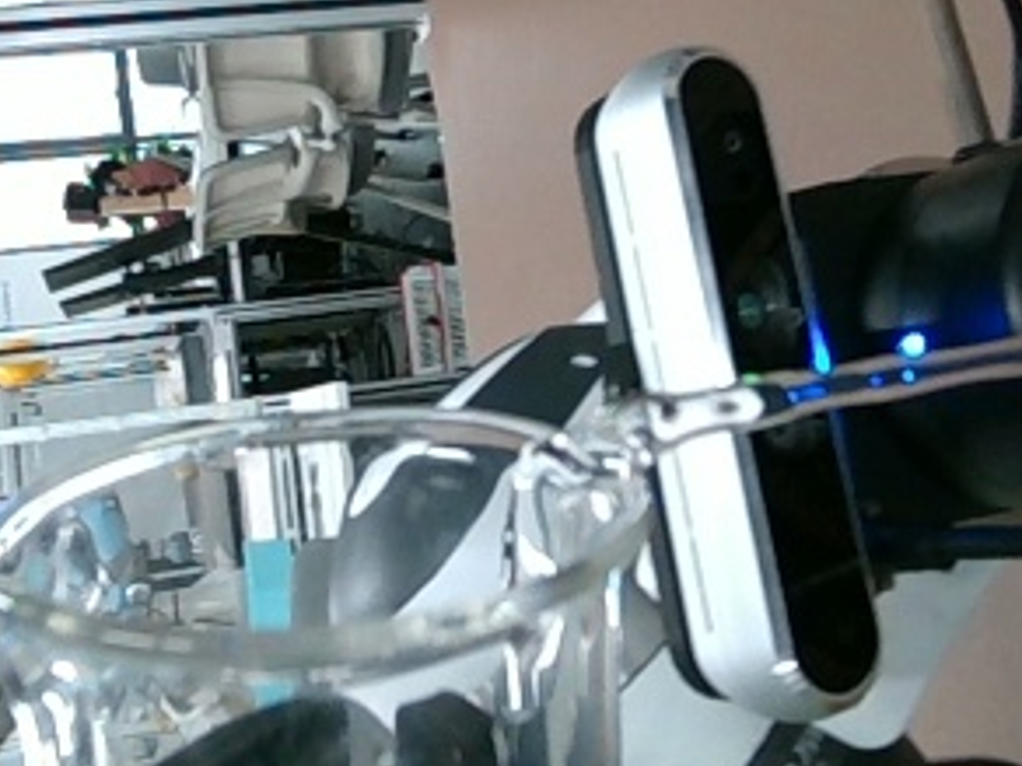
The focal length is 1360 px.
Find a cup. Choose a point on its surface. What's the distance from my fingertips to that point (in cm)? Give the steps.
Where the fingertips would meet: at (384, 693), depth ≈ 16.4 cm
Cup: at (306, 652), depth ≈ 9.7 cm
Ahead = object depth - fingertip depth = 9.7 - 16.4 = -6.7 cm
Right of the fingertips ≈ -0.1 cm
Down from the fingertips ≈ -2.7 cm
Distance = sqrt(ahead^2 + right^2 + down^2) = sqrt((-6.7)^2 + (-0.1)^2 + (-2.7)^2) = 7.2 cm
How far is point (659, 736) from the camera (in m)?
0.247
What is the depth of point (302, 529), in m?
0.140
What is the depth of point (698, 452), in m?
0.182
